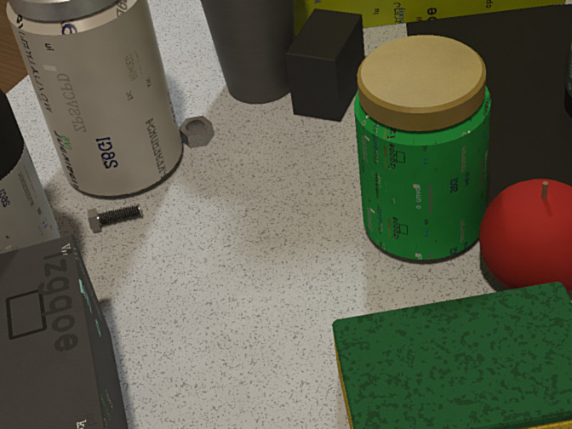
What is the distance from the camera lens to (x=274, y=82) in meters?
0.654

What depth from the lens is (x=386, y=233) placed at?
0.539 meters

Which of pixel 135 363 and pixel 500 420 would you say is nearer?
pixel 500 420

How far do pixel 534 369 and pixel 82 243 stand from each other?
0.913 ft

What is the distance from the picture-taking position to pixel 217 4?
60.8 centimetres

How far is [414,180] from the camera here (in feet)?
1.642

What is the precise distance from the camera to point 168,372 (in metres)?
0.513

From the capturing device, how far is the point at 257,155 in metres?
0.629

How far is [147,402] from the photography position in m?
0.501

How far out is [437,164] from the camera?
49.3 cm

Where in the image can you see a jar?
[423,145]

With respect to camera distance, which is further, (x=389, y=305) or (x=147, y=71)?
(x=147, y=71)

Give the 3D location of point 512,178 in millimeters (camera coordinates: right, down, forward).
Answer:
(134, -21, 587)

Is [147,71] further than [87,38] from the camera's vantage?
Yes

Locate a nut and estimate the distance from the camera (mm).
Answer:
(197, 131), 652 mm

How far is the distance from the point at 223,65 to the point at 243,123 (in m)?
0.041

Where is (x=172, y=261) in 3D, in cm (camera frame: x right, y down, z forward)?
(-6.6, 2.7, 57.0)

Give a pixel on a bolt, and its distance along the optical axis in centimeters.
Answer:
[111, 216], 59.1 centimeters

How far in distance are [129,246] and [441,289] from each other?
0.184 meters

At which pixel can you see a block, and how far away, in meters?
(325,64), 0.613 meters

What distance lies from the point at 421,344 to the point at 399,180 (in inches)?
3.49
